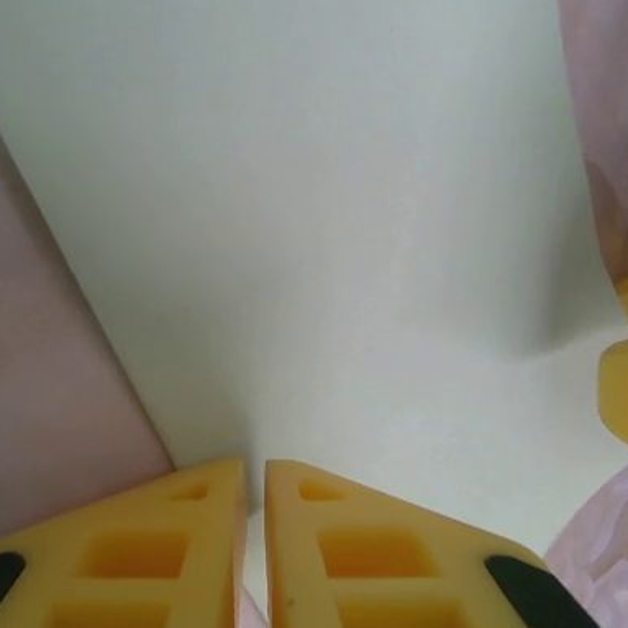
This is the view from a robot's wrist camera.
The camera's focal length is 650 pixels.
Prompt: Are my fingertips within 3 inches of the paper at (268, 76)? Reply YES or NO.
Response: YES

